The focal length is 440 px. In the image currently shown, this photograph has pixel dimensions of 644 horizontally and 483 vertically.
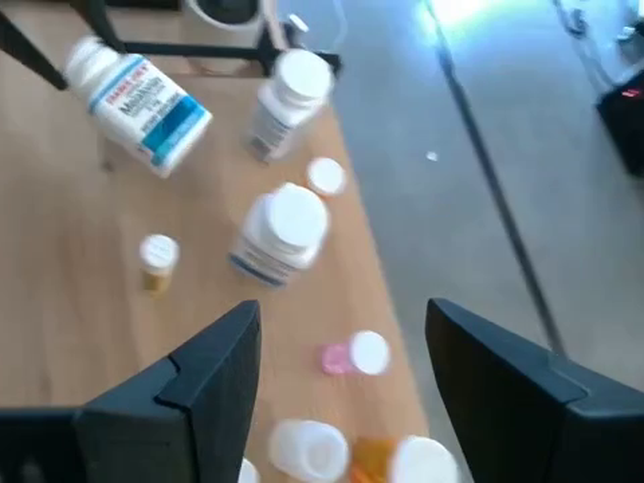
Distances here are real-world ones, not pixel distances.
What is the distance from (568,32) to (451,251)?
1863mm

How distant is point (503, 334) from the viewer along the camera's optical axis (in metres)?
0.084

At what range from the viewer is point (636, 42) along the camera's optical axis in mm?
2852

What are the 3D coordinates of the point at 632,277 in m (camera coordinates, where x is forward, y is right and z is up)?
(2.049, 1.450, -0.166)

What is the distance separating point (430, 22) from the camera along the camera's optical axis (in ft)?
7.133

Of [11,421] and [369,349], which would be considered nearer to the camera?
[11,421]

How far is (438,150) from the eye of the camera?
74.30 inches

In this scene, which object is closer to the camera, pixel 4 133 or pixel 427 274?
pixel 4 133

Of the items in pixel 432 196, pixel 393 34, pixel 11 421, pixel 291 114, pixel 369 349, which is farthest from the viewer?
pixel 393 34

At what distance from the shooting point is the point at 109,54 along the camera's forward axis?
0.275m

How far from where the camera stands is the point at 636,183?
2338 millimetres

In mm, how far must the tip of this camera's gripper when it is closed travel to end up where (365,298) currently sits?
246

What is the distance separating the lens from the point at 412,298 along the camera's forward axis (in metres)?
1.576

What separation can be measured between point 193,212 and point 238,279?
6.0 cm

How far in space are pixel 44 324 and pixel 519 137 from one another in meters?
2.193

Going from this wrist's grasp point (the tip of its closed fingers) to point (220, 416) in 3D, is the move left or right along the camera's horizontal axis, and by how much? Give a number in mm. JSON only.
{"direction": "left", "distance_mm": 24}

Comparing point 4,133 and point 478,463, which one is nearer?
point 478,463

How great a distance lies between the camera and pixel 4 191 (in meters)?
0.408

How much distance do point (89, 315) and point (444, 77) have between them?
204.1 centimetres

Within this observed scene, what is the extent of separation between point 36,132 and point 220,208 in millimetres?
259

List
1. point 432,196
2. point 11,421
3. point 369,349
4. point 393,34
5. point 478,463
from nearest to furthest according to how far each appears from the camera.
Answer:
point 11,421 → point 478,463 → point 369,349 → point 432,196 → point 393,34

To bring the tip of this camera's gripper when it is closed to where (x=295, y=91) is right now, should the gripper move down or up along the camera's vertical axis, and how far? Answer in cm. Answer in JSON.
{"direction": "up", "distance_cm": 11.8}

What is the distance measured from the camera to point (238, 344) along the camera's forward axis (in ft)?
0.260

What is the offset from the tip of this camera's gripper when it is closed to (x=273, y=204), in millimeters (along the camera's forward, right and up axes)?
(146, -36, 40)

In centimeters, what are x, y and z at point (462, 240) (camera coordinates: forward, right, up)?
(175.9, 56.3, 0.3)

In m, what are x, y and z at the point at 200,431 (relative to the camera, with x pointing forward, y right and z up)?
(0.062, -0.017, -0.027)

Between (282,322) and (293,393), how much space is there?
0.051 meters
